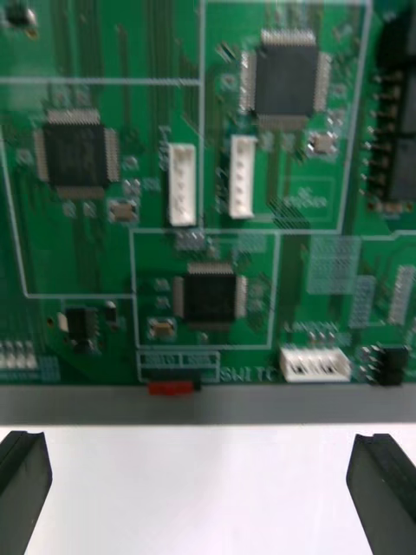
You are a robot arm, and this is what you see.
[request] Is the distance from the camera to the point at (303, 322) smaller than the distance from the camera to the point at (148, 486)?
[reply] Yes
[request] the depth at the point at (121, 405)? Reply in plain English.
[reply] Along the camera's viewing axis, the point at (121, 405) is 7.2 cm out.
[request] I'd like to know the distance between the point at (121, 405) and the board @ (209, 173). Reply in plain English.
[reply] The straight-line distance between the point at (121, 405) and the board @ (209, 173) is 5.0 cm.
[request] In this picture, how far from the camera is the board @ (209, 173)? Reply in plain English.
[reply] In this image, the depth of the board @ (209, 173) is roughly 5.7 cm.
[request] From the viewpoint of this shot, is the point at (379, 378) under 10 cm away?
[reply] Yes
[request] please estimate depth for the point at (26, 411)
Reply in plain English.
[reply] The photo places the point at (26, 411) at a depth of 7.2 cm.
